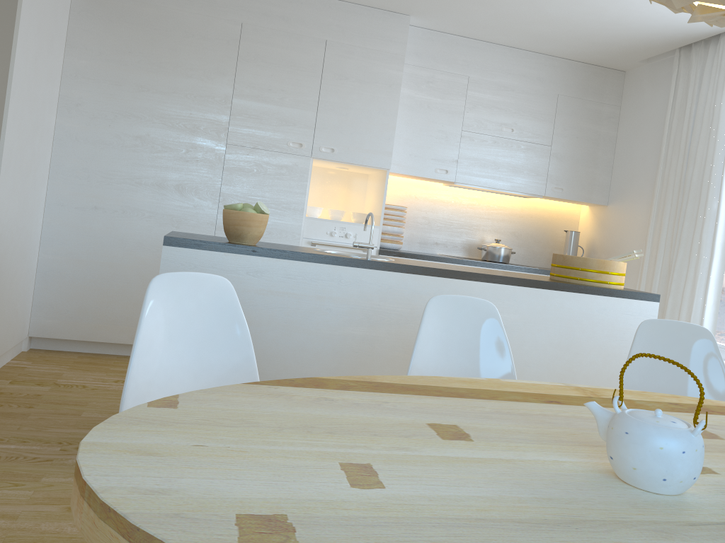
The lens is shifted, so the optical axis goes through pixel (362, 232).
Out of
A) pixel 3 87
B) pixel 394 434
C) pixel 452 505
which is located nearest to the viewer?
pixel 452 505

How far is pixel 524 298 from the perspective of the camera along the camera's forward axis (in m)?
2.97

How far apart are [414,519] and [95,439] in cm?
48

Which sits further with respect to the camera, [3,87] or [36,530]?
[3,87]

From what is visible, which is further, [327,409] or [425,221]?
[425,221]

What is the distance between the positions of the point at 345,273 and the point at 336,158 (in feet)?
6.38

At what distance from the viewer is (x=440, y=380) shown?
160 cm

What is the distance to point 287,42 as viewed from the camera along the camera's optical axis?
4.44 m

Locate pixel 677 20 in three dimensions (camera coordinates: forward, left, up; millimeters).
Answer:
(4089, -2054, 1385)

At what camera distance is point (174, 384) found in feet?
5.52

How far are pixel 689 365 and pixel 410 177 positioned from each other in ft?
10.2

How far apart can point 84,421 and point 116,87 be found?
2.24 meters

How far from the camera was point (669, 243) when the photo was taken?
4465mm

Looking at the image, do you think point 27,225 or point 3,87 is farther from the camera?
point 3,87

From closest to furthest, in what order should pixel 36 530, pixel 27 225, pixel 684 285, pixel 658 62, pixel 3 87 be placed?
1. pixel 36 530
2. pixel 27 225
3. pixel 684 285
4. pixel 3 87
5. pixel 658 62

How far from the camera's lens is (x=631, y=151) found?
5111 millimetres

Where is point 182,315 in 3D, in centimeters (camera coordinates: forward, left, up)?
(173, 50, -23)

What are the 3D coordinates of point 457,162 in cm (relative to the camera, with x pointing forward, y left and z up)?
(499, -76, 55)

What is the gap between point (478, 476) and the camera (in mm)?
970

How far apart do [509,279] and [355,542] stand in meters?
2.34

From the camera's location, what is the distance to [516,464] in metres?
1.05

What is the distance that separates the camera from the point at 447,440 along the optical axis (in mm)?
1124

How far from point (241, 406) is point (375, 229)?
3.54 meters
